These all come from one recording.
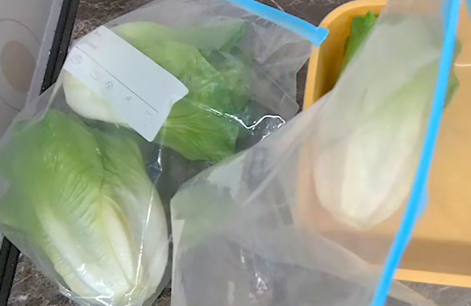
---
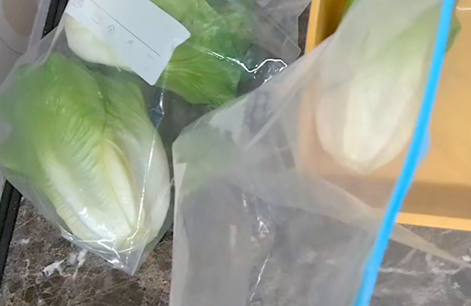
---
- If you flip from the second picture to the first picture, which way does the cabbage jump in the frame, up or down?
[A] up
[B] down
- B
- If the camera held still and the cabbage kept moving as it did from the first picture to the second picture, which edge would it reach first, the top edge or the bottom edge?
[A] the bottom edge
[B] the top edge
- B
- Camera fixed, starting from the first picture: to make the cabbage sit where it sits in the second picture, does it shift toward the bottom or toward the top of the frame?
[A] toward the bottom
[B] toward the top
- B
